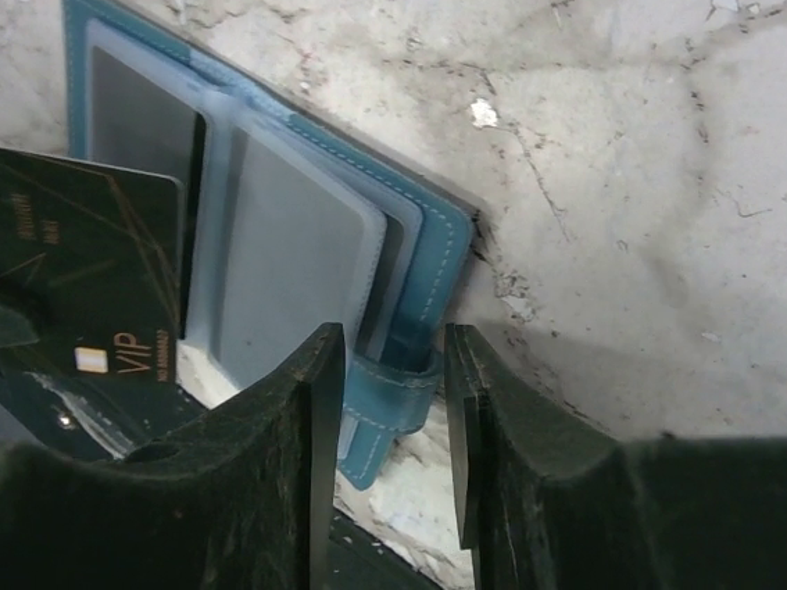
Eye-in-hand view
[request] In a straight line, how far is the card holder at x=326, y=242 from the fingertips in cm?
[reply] 3.0 cm
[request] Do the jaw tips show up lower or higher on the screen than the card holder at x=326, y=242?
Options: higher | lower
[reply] lower
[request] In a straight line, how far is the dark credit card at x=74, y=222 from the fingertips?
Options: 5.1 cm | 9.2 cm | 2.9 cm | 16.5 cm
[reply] 9.2 cm
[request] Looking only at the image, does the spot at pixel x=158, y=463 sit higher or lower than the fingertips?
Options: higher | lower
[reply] lower
